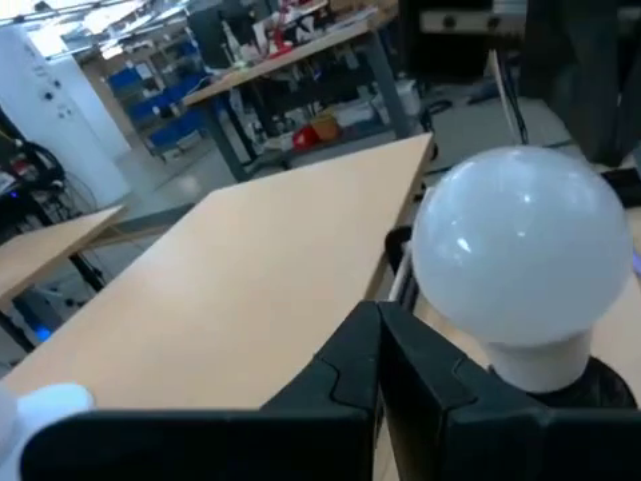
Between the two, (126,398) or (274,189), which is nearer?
(126,398)

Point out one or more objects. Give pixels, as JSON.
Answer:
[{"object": "bulb", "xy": [521, 254]}]

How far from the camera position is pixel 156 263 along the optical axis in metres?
1.01

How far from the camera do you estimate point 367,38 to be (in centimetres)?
217.4

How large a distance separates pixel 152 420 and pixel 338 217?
2.643 ft

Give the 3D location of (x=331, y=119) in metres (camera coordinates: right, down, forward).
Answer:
(0.072, -0.736, 2.641)

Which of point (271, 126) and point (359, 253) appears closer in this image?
point (359, 253)

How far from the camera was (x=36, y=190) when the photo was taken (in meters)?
2.12

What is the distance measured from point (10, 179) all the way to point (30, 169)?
0.311ft

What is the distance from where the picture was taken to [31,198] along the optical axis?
221.0 centimetres

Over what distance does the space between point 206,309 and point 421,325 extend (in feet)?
2.26

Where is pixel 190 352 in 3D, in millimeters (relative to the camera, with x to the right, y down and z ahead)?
(-192, 165, 646)

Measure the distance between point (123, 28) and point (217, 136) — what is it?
330.7 cm

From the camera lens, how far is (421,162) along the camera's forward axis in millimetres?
911

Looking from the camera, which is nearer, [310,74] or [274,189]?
[274,189]

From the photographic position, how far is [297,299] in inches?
25.56

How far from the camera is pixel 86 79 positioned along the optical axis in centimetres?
486.4

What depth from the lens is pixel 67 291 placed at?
9.830 feet
